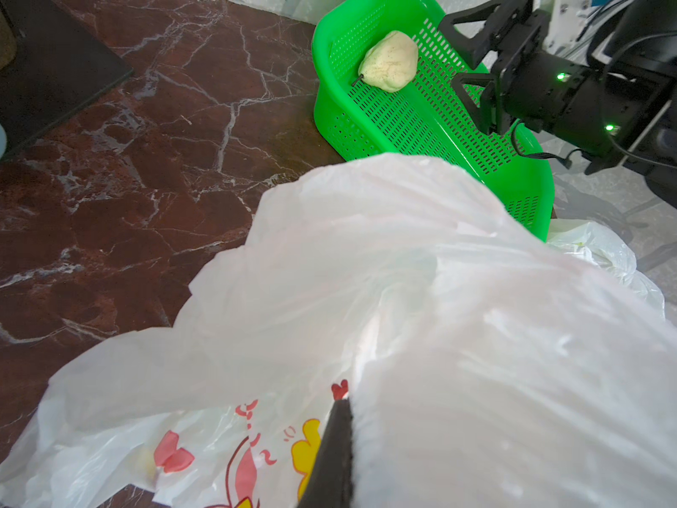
Tell which is farther away: pixel (206,100) or pixel (129,169).
(A) pixel (206,100)
(B) pixel (129,169)
Answer: A
Tell which is farther away: pixel (385,39) or pixel (136,245).
(A) pixel (385,39)
(B) pixel (136,245)
Answer: A
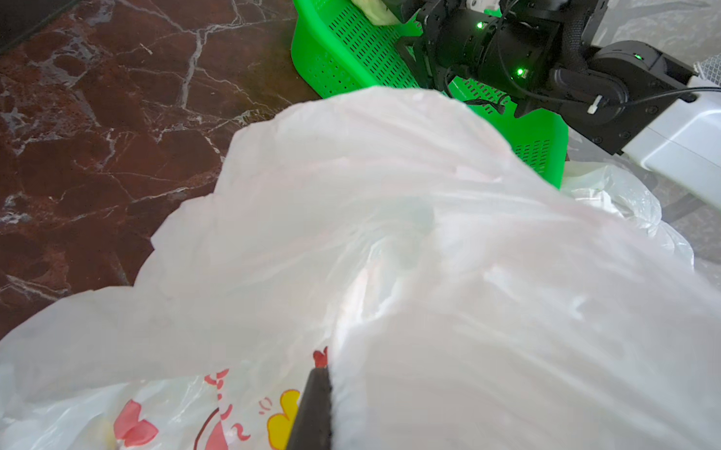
Tell which is farther away: pixel (541,100) or pixel (389,31).
(A) pixel (389,31)
(B) pixel (541,100)
Answer: A
Tell which is farther away: pixel (484,39) or pixel (1,110).
(A) pixel (484,39)
(B) pixel (1,110)
Answer: A
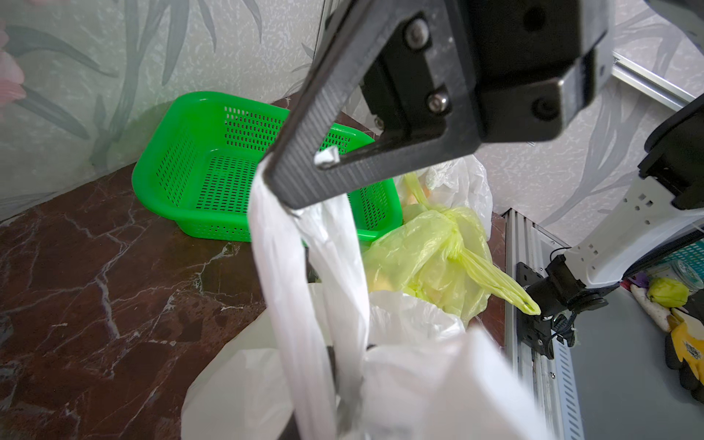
Tell which is farther away: pixel (464,217) or pixel (355,180).
(A) pixel (355,180)
(B) pixel (464,217)
Answer: B
Tell which is farther away: pixel (471,174) or pixel (205,319).
(A) pixel (471,174)
(B) pixel (205,319)
Answer: A
